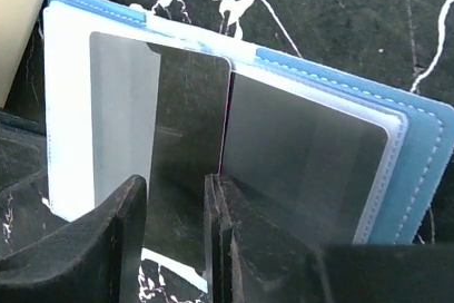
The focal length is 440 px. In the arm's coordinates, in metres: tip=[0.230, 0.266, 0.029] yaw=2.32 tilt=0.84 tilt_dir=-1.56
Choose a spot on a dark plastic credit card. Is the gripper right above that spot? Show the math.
Dark plastic credit card: pixel (190, 123)
Going straight down, the gripper lands at: (189, 173)
Offset right in the picture ≈ 0.000 m
Offset up in the picture ≈ 0.019 m
Picture right, in the arm's axes = (cos(yaw), sin(yaw)) = (cos(2.32), sin(2.32)) = (-0.681, 0.732)
Picture up, in the arm's axes = (-sin(yaw), cos(yaw)) = (-0.732, -0.681)
Move = offset right × picture right + offset up × picture up = 0.000 × (-0.681, 0.732) + 0.019 × (-0.732, -0.681) = (-0.014, -0.013) m
New position = tip + move = (0.230, 0.266) + (-0.014, -0.013) = (0.216, 0.253) m
Distance to move = √((-0.014)² + (-0.013)²) = 0.019 m
Lined up (within 0.02 m)? 0.019 < 0.02, so yes
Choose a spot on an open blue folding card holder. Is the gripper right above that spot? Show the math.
Open blue folding card holder: pixel (421, 156)
Going straight down, the gripper lands at: (189, 173)
Offset right in the picture ≈ 0.071 m
Offset up in the picture ≈ 0.024 m
Picture right, in the arm's axes = (cos(yaw), sin(yaw)) = (cos(2.32), sin(2.32)) = (-0.681, 0.732)
Picture up, in the arm's axes = (-sin(yaw), cos(yaw)) = (-0.732, -0.681)
Move = offset right × picture right + offset up × picture up = 0.071 × (-0.681, 0.732) + 0.024 × (-0.732, -0.681) = (-0.066, 0.036) m
New position = tip + move = (0.230, 0.266) + (-0.066, 0.036) = (0.164, 0.302) m
Distance to move = √((-0.066)² + 0.036²) = 0.075 m
Lined up (within 0.02 m)? 0.075 ≥ 0.02, so no
